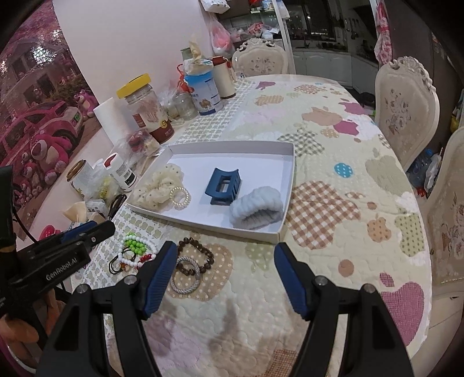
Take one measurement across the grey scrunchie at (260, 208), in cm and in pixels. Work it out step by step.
Physical size: about 7.7 cm
Edge pixels: (230, 217), (281, 200)
Size in pixels = sqrt((281 - 230)^2 + (217 - 200)^2) = 54 px
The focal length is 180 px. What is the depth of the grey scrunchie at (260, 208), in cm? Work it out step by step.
Depth = focal length * physical size / size in pixels = 180 * 7.7 / 54 = 25.7 cm
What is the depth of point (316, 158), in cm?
32.9
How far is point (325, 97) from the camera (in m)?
0.499
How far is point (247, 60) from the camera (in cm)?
115.2
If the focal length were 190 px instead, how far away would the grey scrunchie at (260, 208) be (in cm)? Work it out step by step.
Depth = focal length * physical size / size in pixels = 190 * 7.7 / 54 = 27.1 cm
